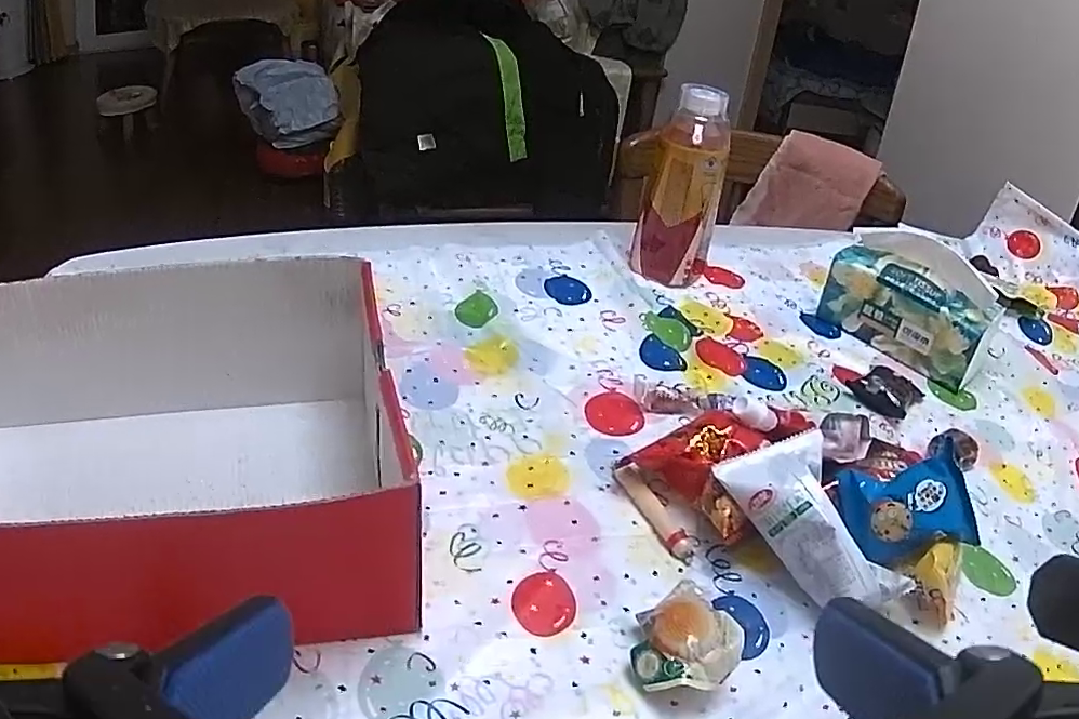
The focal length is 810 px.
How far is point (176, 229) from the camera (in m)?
2.279
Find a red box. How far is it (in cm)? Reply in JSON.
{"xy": [121, 453], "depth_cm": 47.2}
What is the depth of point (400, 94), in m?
1.940
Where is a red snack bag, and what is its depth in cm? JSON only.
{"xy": [685, 457], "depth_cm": 49.3}
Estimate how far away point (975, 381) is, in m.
0.700
